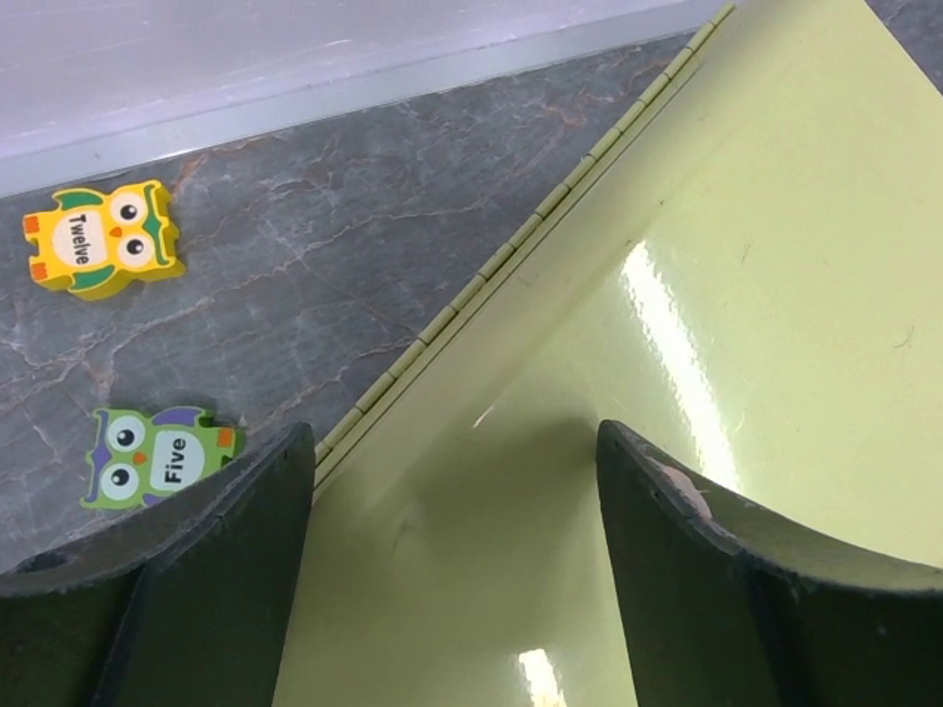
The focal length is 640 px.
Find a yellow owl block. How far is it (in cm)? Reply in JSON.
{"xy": [104, 237], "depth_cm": 32.2}
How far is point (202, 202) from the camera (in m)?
0.349
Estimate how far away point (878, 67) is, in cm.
16.9
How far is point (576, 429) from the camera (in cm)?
14.7
